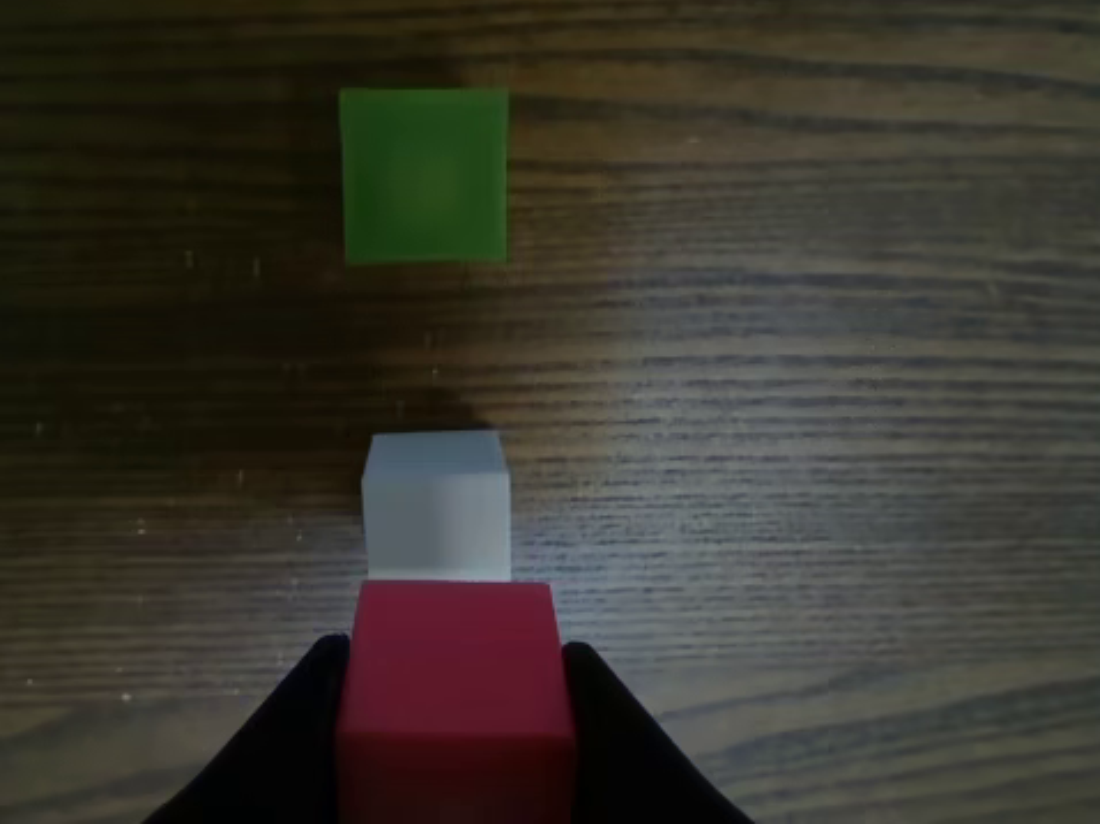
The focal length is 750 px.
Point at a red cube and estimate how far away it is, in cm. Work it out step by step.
Position in the image: (456, 751)
Endpoints: (341, 703), (567, 703)
Span in pixels = 567 - 341 = 226 px
Real span ≈ 2.4 cm
Distance = focal length · real span / span in pixels = 750 · 2.4 / 226 = 8.0 cm
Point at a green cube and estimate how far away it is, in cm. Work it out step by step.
Position in the image: (422, 134)
Endpoints: (424, 90), (424, 258)
Span in pixels = 258 - 90 = 168 px
Real span ≈ 2.5 cm
Distance = focal length · real span / span in pixels = 750 · 2.5 / 168 = 11.2 cm
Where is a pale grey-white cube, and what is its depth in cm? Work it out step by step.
Position in the image: (438, 479)
Endpoints: (364, 505), (509, 505)
Span in pixels = 509 - 364 = 145 px
Real span ≈ 2.6 cm
Distance = focal length · real span / span in pixels = 750 · 2.6 / 145 = 13.4 cm
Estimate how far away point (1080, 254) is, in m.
0.149
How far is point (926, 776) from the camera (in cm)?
18.0
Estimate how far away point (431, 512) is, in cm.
13.4
